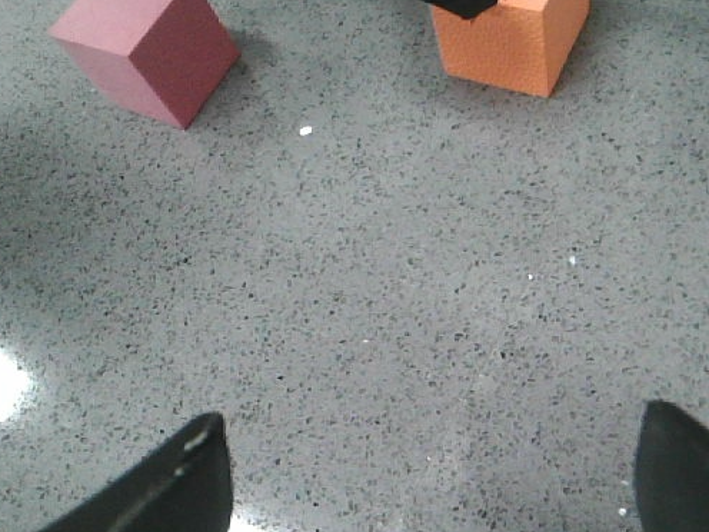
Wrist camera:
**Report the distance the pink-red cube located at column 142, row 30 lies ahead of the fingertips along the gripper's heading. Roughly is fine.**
The remaining forward travel before the fingers are even with the pink-red cube located at column 142, row 30 is 11 inches.

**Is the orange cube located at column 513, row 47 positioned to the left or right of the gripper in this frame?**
Relative to the end effector, the orange cube located at column 513, row 47 falls on the right.

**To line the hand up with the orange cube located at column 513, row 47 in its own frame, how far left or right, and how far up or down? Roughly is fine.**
In the gripper's frame, pointing the fingers straight at the orange cube located at column 513, row 47 calls for a shift of 1 inch right and 2 inches up.

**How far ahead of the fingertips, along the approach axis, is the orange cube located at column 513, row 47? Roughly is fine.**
The orange cube located at column 513, row 47 lies ahead of the gripper tips, along the gripper axis, by 10 inches.

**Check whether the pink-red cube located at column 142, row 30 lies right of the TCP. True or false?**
false

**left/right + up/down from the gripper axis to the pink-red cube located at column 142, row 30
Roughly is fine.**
The in-plane displacement from the gripper axis to the pink-red cube located at column 142, row 30 amounts to 6 inches left and 2 inches up.

